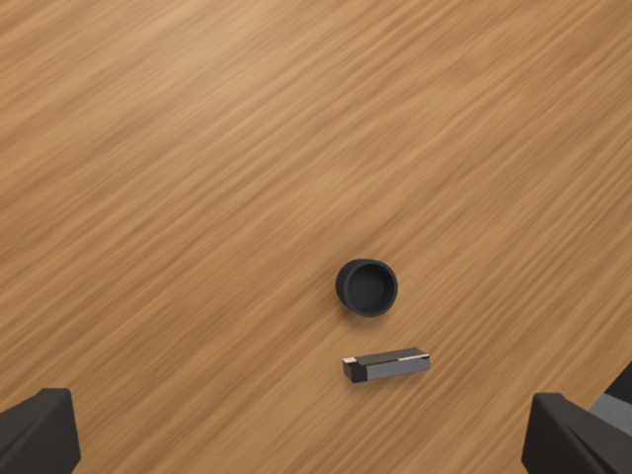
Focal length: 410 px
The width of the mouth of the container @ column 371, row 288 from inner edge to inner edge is 3 cm.
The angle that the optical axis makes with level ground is 76 degrees.
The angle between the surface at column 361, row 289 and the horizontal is 0 degrees.
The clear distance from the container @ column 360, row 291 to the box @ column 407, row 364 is 3 cm.
